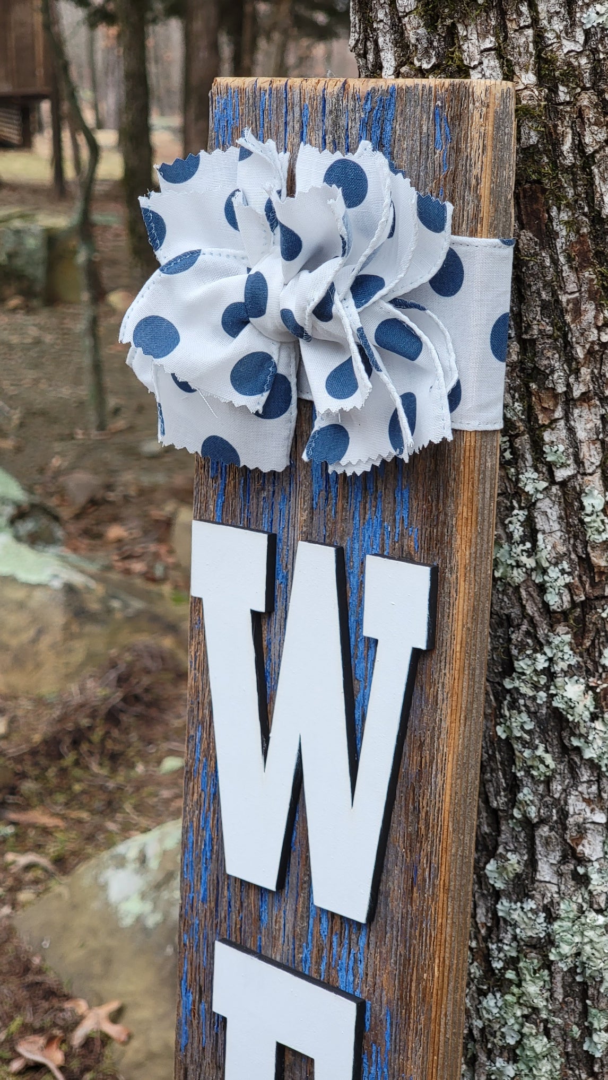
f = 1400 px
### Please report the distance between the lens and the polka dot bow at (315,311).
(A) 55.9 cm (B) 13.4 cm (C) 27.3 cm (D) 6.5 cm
(A)

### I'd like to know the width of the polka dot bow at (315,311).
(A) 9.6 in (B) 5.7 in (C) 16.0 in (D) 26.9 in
(B)

